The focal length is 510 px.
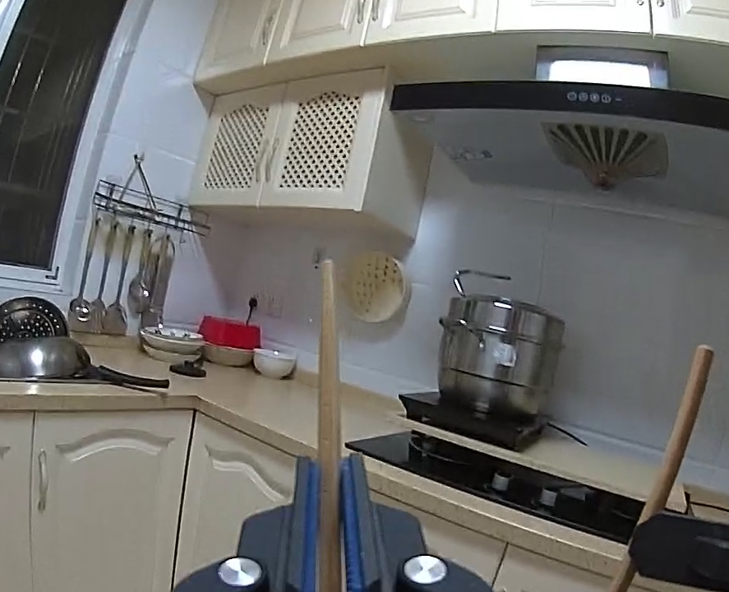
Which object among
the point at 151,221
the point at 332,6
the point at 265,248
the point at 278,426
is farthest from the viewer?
the point at 265,248

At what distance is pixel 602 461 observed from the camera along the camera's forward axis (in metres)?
1.004

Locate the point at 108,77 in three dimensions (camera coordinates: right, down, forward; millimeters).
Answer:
(-848, -769, 1458)

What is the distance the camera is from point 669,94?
30.17 inches

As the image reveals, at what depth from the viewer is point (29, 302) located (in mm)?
1116

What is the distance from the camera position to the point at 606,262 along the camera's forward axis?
1.275 metres

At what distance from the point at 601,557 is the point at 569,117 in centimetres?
80.3

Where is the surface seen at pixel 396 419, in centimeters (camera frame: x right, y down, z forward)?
(9.3, 34.7, 140.0)

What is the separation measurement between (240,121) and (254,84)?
0.141 m

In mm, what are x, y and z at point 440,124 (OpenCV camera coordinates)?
(181, -404, 1137)

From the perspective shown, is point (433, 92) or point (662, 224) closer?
point (433, 92)

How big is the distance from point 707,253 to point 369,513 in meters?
1.387

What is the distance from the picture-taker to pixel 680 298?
45.33 inches

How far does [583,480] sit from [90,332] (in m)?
1.470

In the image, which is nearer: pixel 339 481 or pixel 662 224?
pixel 339 481

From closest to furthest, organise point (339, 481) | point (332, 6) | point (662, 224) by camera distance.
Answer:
point (339, 481) < point (662, 224) < point (332, 6)

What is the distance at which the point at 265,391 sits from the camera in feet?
4.756

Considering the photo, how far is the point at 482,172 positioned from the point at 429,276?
1.180ft

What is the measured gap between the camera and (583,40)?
3.183 ft

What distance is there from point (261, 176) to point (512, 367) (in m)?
0.983

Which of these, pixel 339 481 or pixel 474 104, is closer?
pixel 339 481

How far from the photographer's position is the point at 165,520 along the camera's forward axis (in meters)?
1.152

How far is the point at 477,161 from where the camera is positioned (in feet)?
4.443
